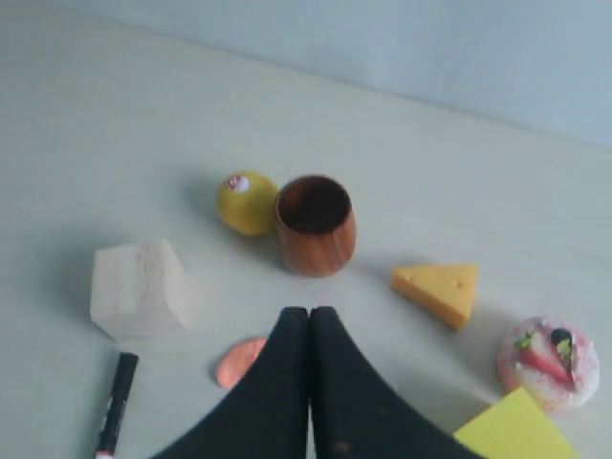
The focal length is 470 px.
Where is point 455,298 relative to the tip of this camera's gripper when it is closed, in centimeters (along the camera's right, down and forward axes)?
(12.2, 3.8, 26.7)

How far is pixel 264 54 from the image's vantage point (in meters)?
0.619

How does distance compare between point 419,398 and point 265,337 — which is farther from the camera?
point 265,337

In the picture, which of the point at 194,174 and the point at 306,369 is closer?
the point at 306,369

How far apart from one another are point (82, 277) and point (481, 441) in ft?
1.227

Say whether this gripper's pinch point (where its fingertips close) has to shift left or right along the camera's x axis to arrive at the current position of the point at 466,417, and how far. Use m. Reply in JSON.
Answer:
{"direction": "right", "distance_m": 0.123}

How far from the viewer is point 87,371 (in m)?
0.410

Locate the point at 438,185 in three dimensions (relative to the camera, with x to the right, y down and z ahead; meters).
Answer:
(0.140, -0.026, 0.493)

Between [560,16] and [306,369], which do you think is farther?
[560,16]

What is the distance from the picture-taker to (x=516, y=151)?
20.09 inches

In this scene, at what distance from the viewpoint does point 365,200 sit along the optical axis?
1.604ft

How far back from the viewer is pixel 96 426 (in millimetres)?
384

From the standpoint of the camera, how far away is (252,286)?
443 mm

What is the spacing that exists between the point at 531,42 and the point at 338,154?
21.4 cm

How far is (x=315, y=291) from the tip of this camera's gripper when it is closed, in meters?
0.318

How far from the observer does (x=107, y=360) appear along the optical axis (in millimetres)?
414

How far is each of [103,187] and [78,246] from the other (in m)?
0.075

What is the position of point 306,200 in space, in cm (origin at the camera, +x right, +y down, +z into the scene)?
(0.2, -1.0, 43.2)

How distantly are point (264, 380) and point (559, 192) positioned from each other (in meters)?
0.477

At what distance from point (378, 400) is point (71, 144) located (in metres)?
0.579

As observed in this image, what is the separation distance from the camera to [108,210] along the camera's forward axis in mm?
506

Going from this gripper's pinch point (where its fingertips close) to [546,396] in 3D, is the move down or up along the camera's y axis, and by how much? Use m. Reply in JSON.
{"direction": "down", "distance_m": 0.098}

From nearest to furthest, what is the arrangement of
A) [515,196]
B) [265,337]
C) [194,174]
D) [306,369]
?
[306,369] → [265,337] → [515,196] → [194,174]

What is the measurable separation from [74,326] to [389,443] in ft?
1.438

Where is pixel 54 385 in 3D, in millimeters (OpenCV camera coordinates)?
(-212, 149, 405)

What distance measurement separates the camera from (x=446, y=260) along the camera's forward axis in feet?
1.457

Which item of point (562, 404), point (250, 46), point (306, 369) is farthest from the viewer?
point (250, 46)
